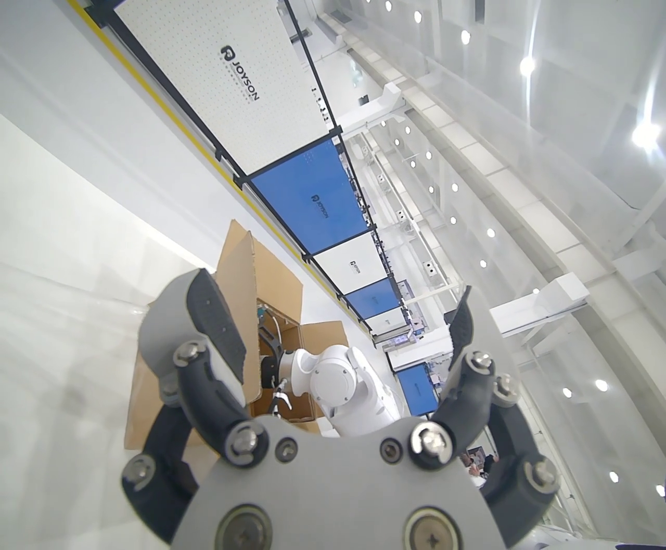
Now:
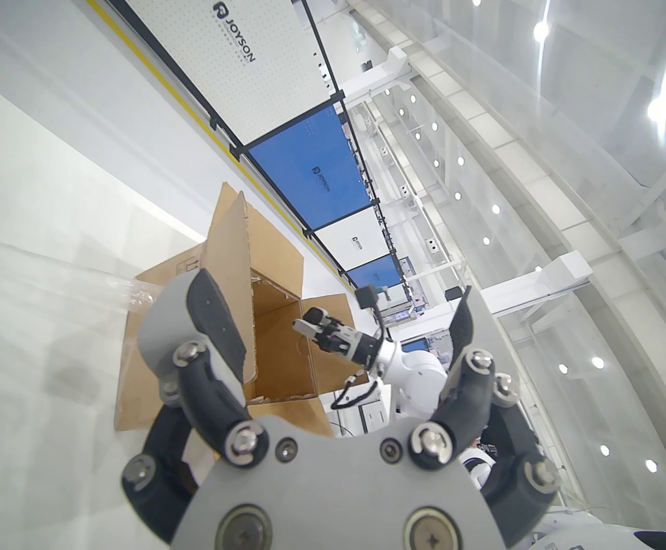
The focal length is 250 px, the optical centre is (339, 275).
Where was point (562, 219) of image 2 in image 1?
[556, 241]
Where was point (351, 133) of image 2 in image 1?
[348, 163]
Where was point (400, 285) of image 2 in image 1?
[399, 308]
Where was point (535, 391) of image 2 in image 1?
[539, 417]
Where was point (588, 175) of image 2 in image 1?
[579, 199]
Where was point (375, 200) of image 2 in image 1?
[372, 225]
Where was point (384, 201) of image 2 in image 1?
[381, 226]
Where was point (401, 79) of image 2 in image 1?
[396, 112]
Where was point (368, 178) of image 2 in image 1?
[365, 204]
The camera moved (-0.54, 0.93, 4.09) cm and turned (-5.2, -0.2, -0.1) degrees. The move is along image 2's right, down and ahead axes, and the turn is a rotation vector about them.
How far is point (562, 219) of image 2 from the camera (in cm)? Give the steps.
Match in image 1: (556, 241)
Lens distortion: too large to triangulate
Depth ≈ 474.4 cm
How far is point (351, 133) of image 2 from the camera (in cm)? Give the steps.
Match in image 1: (348, 163)
Lens distortion: small
With the camera's turn undone = (348, 163) rotated by (5.2, 0.2, 0.1) degrees = (350, 135)
Disparity in y = 135 − 133 = 2 px, too small to triangulate
Depth ≈ 247.6 cm
